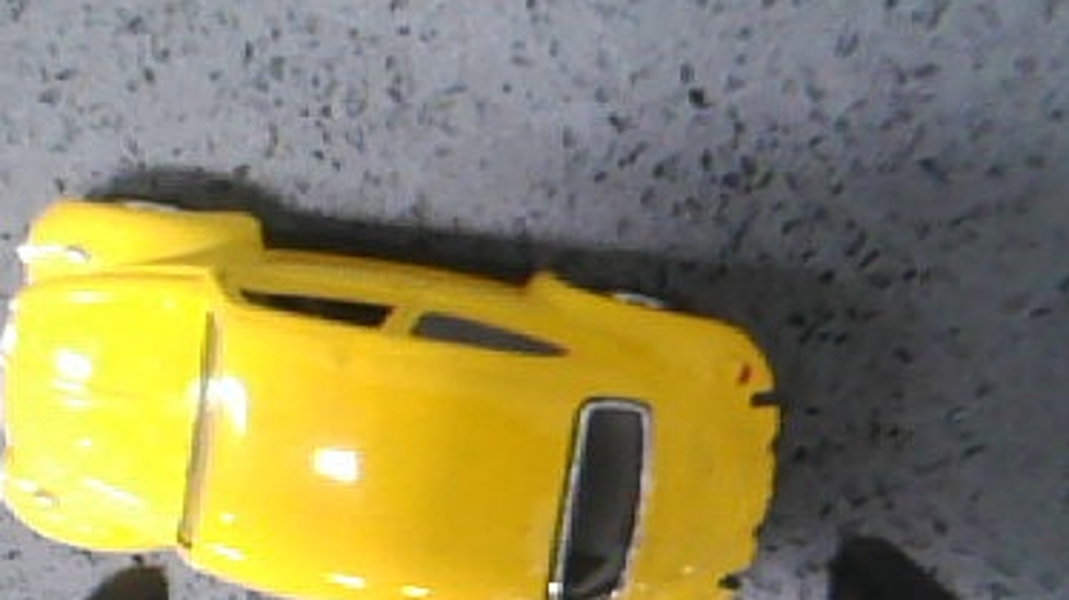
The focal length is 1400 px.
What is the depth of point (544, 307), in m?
0.179
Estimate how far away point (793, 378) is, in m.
0.194
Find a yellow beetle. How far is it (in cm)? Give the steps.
Position in the image: (418, 444)
Edge pixels: (2, 355), (765, 502)
Size in pixels = √((765 - 2)² + (502 - 355)²) = 777 px
Real size ≈ 10.1 cm
Depth = focal length × real size / size in pixels = 1400 × 10.1 / 777 = 18.2 cm
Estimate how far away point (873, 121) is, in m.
0.188
